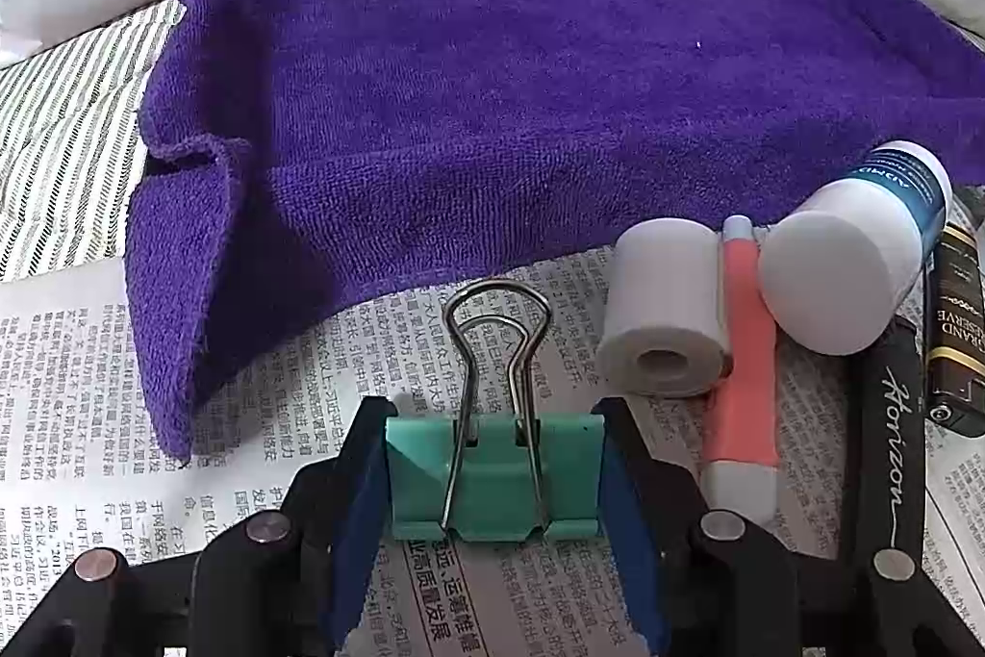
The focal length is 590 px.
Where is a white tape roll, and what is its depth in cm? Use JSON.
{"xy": [662, 310], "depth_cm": 11.5}
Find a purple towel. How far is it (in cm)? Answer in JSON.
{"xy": [551, 79], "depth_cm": 20.0}
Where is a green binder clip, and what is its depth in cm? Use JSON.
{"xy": [493, 488], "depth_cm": 10.8}
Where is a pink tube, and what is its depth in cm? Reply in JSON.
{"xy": [744, 387], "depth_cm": 12.0}
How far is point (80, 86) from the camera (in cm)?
21.7
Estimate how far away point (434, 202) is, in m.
0.13
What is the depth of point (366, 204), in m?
0.13
